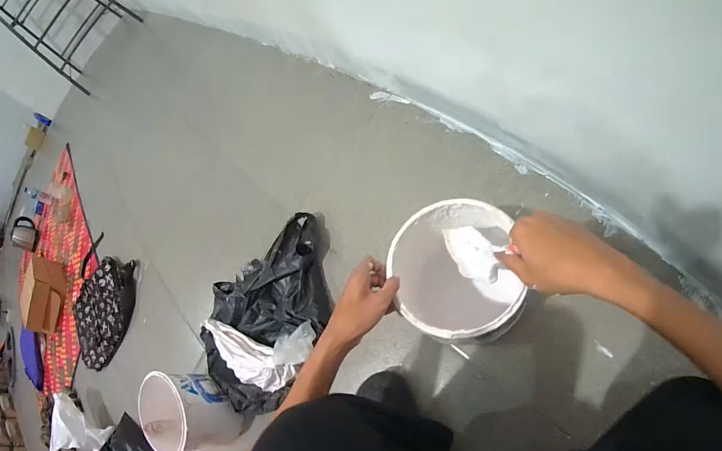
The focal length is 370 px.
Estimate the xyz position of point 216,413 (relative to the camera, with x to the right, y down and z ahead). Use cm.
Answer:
(-30.8, 36.3, 63.7)

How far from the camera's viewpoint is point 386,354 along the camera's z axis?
0.645m

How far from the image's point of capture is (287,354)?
62.4 cm

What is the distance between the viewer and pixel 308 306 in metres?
0.685

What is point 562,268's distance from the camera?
0.262 metres

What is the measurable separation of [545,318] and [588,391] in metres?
0.153

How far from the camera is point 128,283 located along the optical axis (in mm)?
1000

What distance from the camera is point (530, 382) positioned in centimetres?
52.8

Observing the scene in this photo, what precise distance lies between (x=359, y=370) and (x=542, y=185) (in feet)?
1.604

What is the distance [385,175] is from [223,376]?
0.554 m

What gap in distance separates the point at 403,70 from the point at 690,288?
0.706 meters

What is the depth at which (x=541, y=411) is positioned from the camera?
0.506 metres

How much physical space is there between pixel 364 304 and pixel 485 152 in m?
0.423

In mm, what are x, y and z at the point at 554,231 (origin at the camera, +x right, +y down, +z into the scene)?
(161, 2, 280)

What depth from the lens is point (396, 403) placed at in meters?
0.557

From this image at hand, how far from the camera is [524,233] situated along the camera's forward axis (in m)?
0.300

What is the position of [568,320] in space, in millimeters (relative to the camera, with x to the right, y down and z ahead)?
(344, 154, 529)
